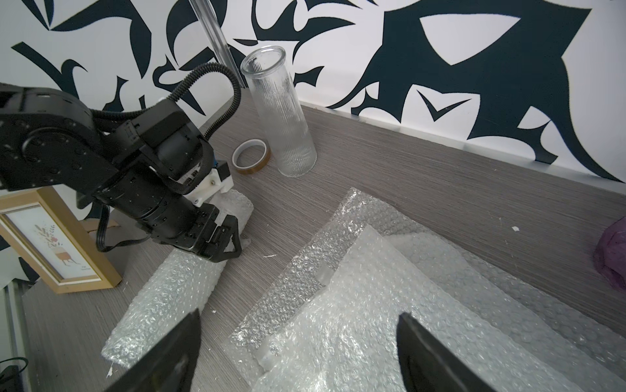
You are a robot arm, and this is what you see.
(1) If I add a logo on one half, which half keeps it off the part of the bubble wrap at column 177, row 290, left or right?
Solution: Right
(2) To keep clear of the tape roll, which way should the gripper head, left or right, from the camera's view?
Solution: Right
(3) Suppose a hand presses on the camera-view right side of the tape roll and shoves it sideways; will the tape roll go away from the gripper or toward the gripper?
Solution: Away from the gripper
